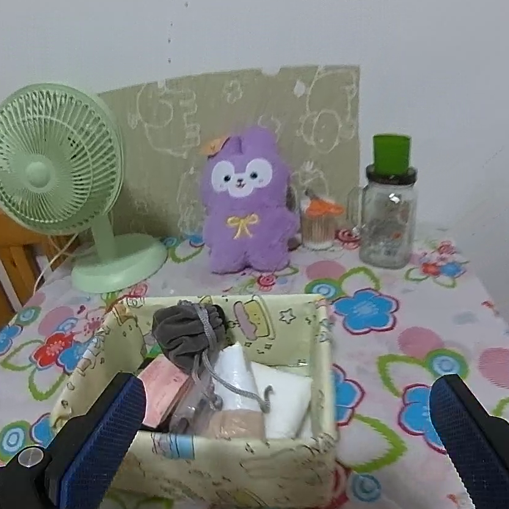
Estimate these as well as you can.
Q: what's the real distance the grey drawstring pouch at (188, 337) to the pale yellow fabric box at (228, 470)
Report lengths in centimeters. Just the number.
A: 11.5
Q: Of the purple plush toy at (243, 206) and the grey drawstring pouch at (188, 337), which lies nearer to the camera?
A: grey drawstring pouch
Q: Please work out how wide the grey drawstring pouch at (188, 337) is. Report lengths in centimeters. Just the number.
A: 6.1
